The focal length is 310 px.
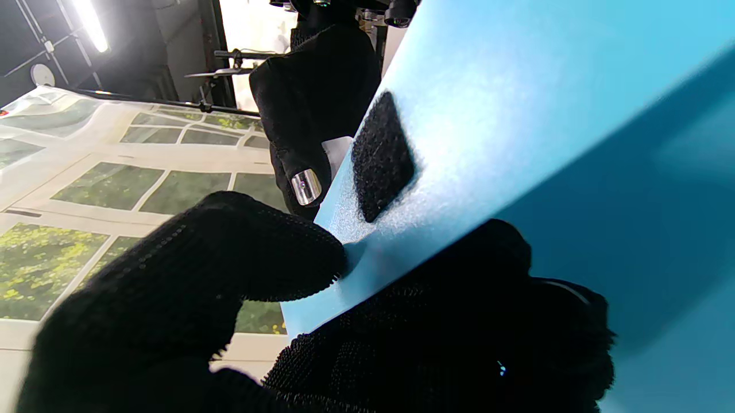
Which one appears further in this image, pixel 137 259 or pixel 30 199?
pixel 30 199

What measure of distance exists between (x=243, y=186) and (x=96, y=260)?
35.6 centimetres

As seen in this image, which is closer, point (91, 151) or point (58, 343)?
point (58, 343)

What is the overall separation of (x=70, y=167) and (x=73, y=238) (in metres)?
0.231

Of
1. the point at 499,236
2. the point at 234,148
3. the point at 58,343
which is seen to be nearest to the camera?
the point at 58,343

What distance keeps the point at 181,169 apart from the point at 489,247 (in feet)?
2.908

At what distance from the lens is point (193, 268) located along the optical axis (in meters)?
0.060

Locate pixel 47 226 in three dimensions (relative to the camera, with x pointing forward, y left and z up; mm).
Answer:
(570, 574, -14)

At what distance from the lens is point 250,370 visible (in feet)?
1.588

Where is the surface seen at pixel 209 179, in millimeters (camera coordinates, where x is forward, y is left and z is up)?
(806, 385, 101)

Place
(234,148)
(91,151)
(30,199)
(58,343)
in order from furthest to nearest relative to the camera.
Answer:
(234,148), (91,151), (30,199), (58,343)

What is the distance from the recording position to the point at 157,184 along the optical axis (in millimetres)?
740

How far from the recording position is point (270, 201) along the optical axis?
2.658 feet

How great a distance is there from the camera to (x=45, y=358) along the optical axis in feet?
0.148

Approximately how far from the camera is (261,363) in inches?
19.47

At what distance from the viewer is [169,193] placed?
731mm

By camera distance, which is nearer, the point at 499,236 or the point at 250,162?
the point at 499,236

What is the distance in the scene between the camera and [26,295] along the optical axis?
1.570ft

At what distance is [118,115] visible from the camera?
89.1 centimetres

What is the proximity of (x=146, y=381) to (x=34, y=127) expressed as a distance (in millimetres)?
1056

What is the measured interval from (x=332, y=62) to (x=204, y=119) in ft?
3.266

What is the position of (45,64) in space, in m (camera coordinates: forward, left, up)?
(1.857, 1.891, 0.936)

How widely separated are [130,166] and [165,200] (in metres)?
0.155
